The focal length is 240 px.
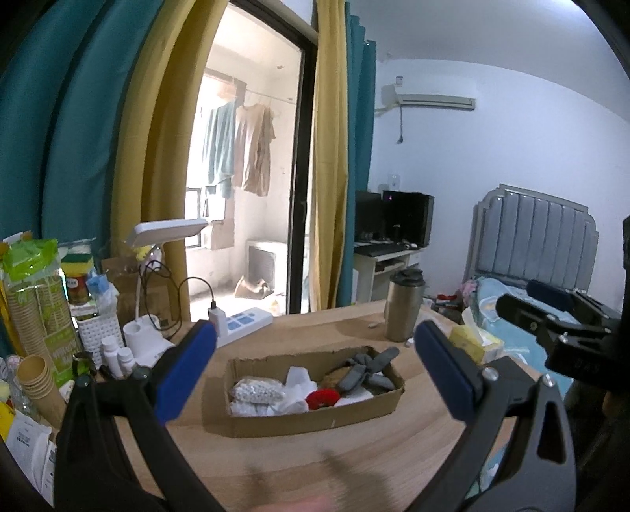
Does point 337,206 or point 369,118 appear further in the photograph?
point 369,118

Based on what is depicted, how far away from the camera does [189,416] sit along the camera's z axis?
0.279 meters

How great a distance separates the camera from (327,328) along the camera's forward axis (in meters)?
0.606

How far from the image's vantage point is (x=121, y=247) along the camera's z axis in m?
0.470

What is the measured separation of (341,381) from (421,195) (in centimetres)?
183.8

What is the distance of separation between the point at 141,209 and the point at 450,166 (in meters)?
2.305

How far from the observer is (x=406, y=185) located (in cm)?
212.1

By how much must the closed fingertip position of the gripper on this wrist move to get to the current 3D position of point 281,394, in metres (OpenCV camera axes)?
(-0.044, 0.158, 0.160)

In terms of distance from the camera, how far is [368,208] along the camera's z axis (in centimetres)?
184.3

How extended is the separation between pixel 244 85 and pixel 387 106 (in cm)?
141.8

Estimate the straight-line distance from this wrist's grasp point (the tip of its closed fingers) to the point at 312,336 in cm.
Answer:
46.4

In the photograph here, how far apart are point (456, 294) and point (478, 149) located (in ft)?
4.544

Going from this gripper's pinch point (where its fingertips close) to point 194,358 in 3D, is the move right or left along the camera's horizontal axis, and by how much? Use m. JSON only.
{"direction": "left", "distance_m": 0.053}

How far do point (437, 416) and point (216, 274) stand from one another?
254.1 cm

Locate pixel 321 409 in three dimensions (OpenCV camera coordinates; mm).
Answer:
(10, 200, 264)

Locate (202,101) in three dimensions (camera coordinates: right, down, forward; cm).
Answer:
(-83.5, -114.8, 140.5)

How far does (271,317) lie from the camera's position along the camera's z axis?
61.1 centimetres

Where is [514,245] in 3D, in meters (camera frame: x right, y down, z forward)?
(1.814, -0.081, 1.613)

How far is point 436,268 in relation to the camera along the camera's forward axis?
2091mm

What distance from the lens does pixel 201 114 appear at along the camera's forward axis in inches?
57.06

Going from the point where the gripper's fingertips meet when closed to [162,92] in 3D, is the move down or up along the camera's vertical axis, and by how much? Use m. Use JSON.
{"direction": "up", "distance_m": 0.491}

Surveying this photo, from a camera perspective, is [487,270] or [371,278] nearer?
[371,278]

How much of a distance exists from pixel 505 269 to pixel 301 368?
7.231 ft

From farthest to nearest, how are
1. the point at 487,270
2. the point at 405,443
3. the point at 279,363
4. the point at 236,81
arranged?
the point at 487,270 → the point at 236,81 → the point at 279,363 → the point at 405,443

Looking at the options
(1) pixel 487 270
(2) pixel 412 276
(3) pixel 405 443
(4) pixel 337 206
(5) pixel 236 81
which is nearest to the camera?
(3) pixel 405 443

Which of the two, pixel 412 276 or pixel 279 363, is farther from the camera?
pixel 412 276

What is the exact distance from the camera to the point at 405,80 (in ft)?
6.176
